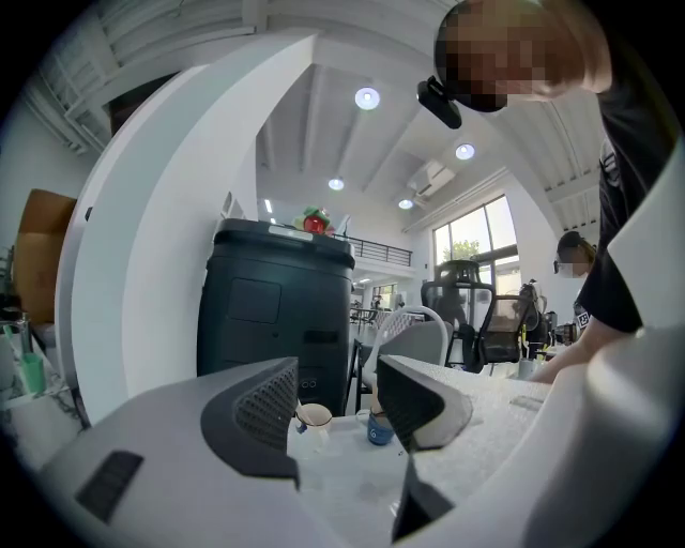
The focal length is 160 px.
what is distance of pixel x=276, y=137 to the camera
Round it.
14 feet

Give me the range from the camera to pixel x=376, y=423. Round it.
1 foot

How far away from the viewer does pixel x=441, y=291 sit? Round it.
3 feet

From this vantage point, how far off is pixel x=277, y=145? Round it.
14 feet

How far away from the viewer does pixel x=330, y=136 sit? Round it.
14 feet

Is pixel x=472, y=218 less than 10 feet out from the lens?
No

Distance of pixel x=290, y=155 from the lens? Round it.
16 feet

